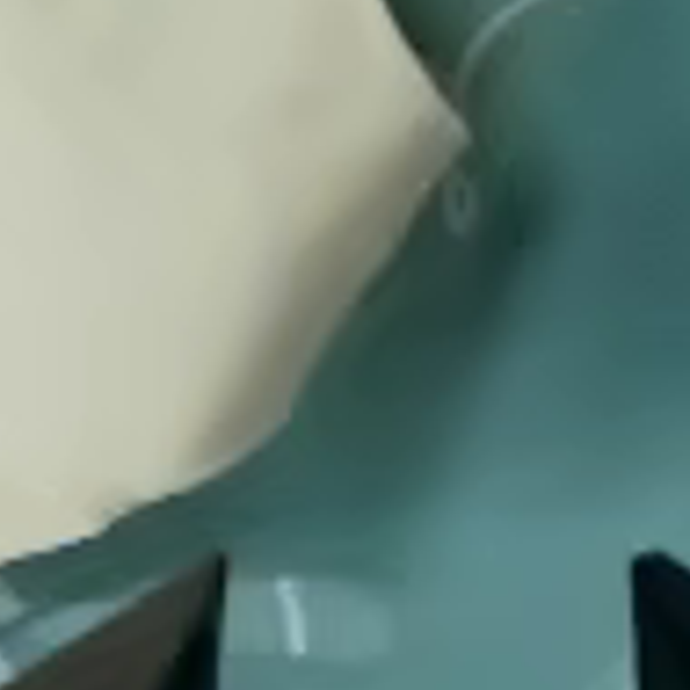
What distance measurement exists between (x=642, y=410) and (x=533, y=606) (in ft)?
0.130

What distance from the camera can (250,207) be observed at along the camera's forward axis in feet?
0.722

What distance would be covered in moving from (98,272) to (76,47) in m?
0.034

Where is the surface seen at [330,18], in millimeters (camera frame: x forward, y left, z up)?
(200, 2, 40)

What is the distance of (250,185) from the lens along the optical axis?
218 mm

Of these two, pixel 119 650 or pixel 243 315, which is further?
pixel 243 315

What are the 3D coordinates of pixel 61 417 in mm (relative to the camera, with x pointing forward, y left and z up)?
(262, 44, -11)

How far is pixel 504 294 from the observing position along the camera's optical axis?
8.20 inches

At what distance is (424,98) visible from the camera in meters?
0.198

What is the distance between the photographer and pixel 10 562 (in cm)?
29.7

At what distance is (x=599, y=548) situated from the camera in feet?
0.717

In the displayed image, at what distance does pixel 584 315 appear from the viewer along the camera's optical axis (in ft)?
0.666

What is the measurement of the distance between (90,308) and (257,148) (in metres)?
0.045

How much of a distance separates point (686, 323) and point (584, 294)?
0.044 ft

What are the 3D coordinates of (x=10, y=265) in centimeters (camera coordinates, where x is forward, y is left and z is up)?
(25.2, 5.0, 1.2)

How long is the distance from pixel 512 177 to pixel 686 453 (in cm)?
4.0

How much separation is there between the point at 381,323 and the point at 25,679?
0.081m

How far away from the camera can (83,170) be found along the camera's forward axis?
23.4 centimetres

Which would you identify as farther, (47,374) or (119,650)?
(47,374)

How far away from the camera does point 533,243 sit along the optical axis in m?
0.202
